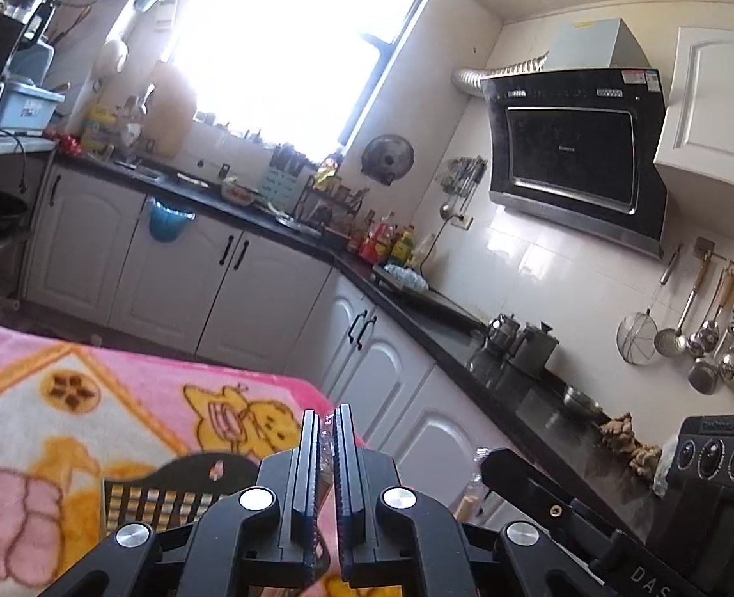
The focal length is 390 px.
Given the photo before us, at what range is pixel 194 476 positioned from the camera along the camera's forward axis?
250mm

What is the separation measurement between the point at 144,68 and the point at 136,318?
1246 millimetres

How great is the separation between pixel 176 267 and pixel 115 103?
0.972m

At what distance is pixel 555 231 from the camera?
1444 millimetres

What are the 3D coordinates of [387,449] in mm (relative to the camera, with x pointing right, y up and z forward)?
(62, -400, 1002)

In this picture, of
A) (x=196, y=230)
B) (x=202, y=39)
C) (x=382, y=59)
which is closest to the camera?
(x=196, y=230)

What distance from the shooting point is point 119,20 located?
116.1cm

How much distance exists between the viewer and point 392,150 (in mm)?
2117

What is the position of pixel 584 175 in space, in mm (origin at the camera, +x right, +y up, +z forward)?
(780, 445, 1207)

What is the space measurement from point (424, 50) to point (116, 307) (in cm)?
217.4

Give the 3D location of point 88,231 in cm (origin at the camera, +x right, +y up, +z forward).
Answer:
(-104.2, 28.1, 121.3)

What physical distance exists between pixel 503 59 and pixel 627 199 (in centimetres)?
154.8

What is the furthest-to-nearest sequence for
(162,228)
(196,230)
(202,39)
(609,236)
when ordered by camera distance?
(202,39)
(196,230)
(162,228)
(609,236)

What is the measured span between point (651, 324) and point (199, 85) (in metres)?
2.181

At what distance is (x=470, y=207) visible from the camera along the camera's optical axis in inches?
76.12

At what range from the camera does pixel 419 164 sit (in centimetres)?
222.4

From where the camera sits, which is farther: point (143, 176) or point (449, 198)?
point (449, 198)

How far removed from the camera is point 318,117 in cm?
204.4

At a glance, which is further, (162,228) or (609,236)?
(162,228)

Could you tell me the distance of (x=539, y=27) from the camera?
1823 millimetres

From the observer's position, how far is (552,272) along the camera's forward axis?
140.3cm

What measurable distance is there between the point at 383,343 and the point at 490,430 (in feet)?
1.672

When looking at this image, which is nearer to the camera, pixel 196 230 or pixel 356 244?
pixel 196 230
